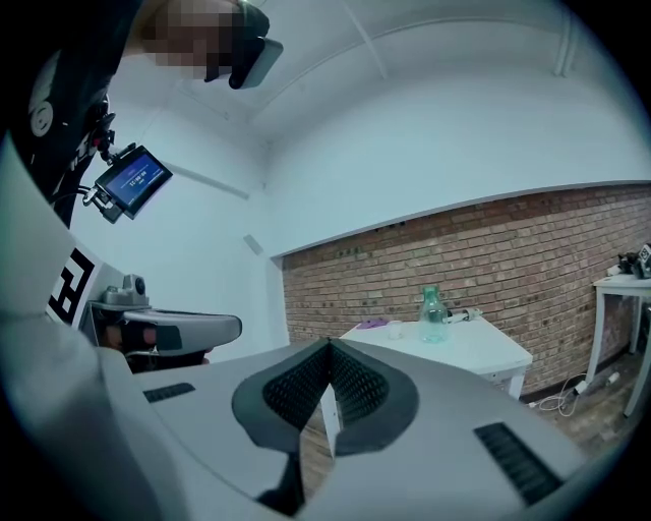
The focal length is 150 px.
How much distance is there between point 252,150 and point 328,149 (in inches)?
45.02

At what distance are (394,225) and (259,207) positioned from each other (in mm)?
1464

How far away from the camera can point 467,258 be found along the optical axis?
30.41 inches

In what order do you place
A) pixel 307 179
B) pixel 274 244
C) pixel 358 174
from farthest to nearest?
pixel 274 244 → pixel 307 179 → pixel 358 174

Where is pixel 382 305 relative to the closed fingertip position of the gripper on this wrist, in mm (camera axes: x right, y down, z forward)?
(394, 258, 937)

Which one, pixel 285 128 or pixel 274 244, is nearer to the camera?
pixel 274 244

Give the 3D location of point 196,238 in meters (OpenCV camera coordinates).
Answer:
(-1.159, -0.207, 1.104)

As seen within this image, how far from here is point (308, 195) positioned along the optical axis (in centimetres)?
134.3

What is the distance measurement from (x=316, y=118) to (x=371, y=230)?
158.7cm

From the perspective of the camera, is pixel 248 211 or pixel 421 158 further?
pixel 248 211

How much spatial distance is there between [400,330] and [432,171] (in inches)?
38.52

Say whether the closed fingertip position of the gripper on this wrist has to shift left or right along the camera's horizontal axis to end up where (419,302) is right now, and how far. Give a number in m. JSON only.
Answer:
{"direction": "right", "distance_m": 0.605}

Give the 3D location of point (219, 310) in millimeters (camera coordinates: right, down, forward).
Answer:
(-986, 439, 1184)

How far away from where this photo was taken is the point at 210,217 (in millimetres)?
1219

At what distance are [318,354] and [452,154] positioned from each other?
1.292 metres

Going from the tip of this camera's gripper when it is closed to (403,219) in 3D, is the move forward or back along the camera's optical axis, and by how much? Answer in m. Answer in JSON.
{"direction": "forward", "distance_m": 0.827}

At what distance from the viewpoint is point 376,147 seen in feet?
3.351

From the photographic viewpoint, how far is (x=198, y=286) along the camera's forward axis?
107.2 cm

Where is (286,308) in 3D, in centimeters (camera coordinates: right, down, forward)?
(-45.4, 50.0, 158.1)

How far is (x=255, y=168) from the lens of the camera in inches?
66.66

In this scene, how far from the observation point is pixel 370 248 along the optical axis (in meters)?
1.137

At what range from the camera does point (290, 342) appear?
1519 millimetres

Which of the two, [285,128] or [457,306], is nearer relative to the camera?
[457,306]

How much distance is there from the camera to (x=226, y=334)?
0.388ft

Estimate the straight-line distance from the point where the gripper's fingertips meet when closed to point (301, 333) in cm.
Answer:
150.4

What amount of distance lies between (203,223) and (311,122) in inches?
65.47

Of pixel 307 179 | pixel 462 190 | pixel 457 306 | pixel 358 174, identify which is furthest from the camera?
pixel 307 179
